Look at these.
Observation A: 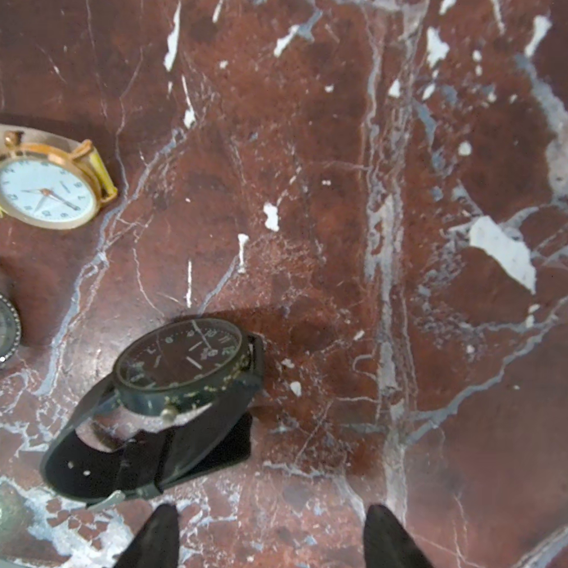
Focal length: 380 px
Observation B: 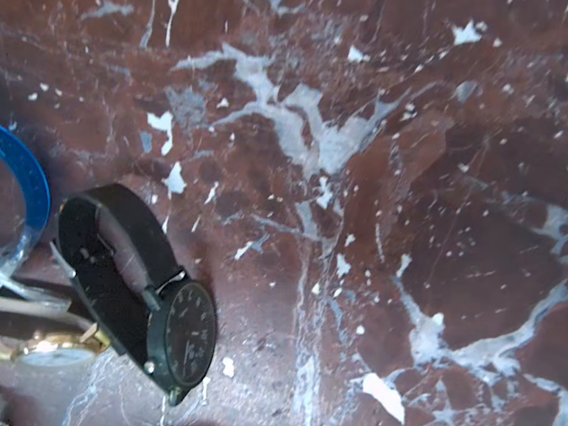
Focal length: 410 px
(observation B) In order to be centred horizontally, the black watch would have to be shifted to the right.
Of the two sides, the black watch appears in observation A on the left.
